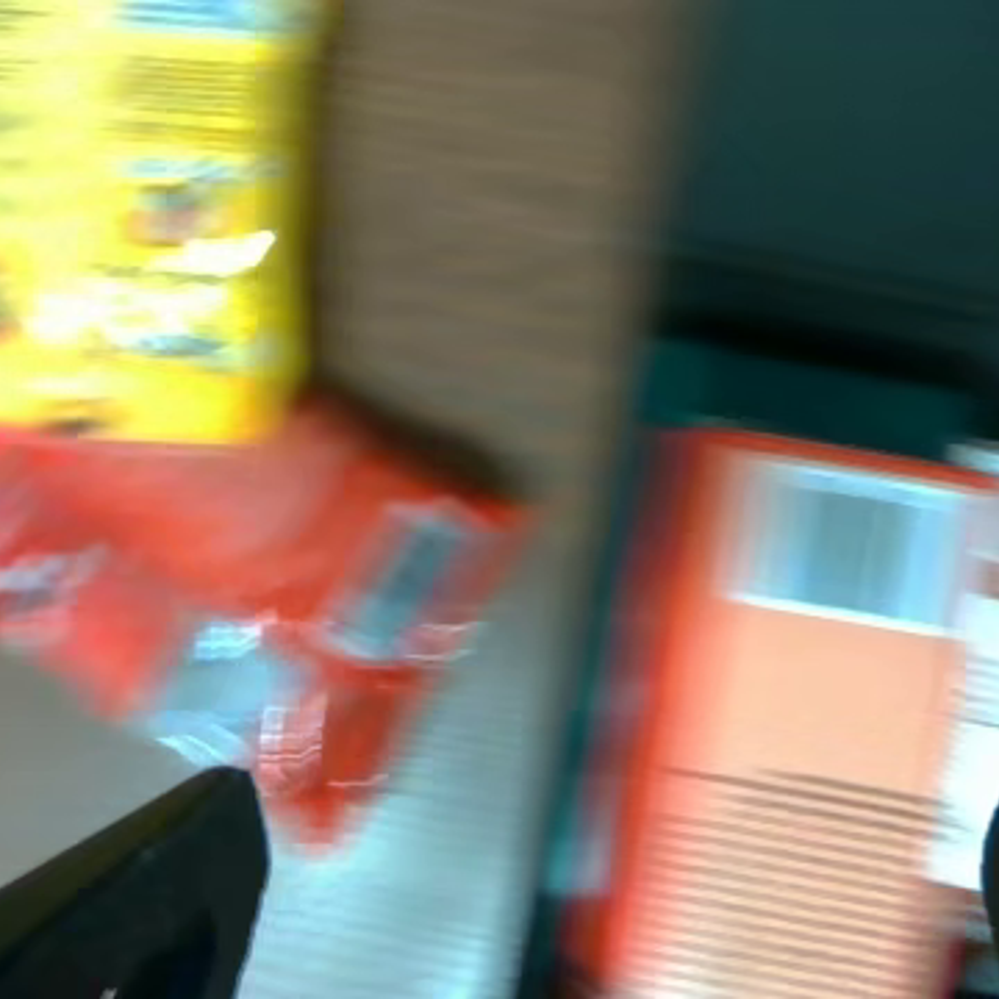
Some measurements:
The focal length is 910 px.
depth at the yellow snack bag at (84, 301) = 23.6 centimeters.
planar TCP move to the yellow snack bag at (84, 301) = 14.0 centimeters left; 1.6 centimeters up.
